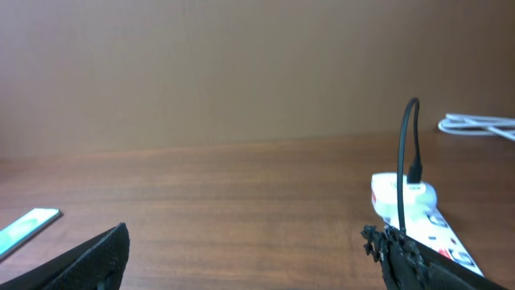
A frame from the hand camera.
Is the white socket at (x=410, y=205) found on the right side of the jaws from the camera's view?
yep
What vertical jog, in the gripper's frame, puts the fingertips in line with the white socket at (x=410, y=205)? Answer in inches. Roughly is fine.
down: 5
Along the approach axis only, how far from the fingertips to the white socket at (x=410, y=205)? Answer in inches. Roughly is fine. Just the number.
7
